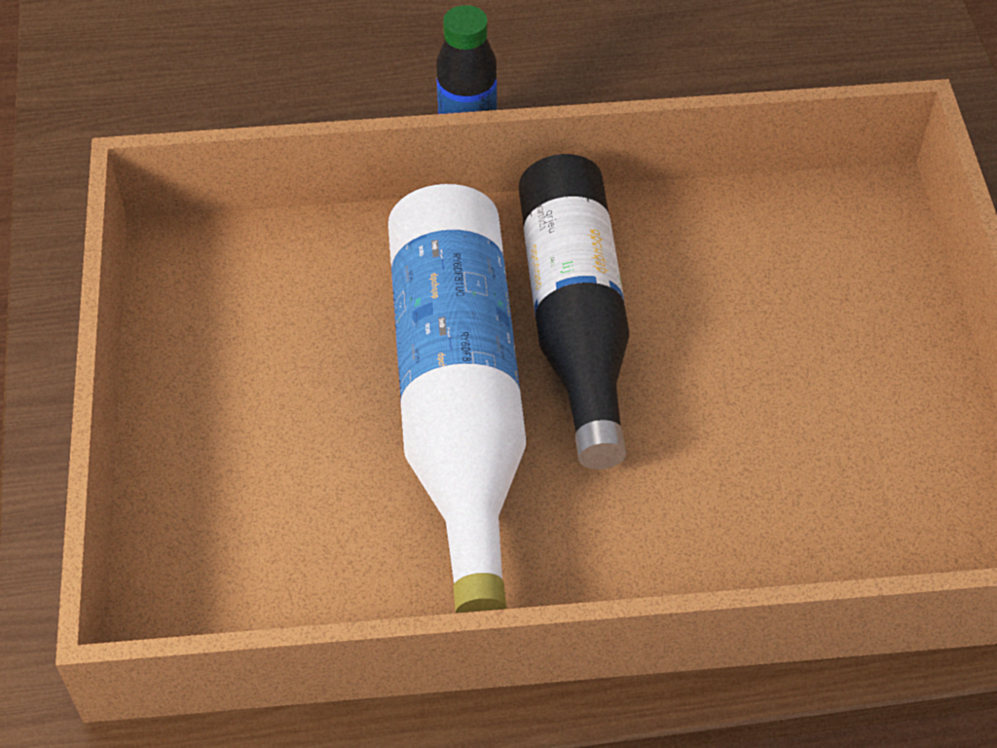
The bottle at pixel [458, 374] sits 103.3 cm from the camera.
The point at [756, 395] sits 111.6 cm from the camera.
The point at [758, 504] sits 106.6 cm from the camera.
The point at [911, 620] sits 97.6 cm from the camera.
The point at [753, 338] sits 114.4 cm from the camera.
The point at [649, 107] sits 117.3 cm from the camera.
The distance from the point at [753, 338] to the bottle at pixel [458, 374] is 22.8 cm.
